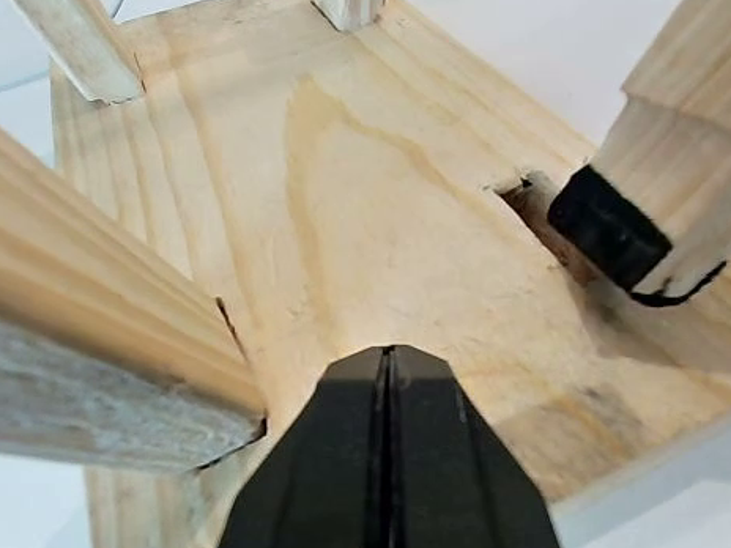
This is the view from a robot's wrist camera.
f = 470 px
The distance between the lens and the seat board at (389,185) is 14 cm.
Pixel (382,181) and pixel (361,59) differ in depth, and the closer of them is pixel (382,181).
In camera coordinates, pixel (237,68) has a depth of 18 cm.
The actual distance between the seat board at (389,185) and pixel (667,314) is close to 8 cm.
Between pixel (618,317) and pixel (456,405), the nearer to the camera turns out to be pixel (456,405).
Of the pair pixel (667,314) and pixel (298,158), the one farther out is pixel (298,158).
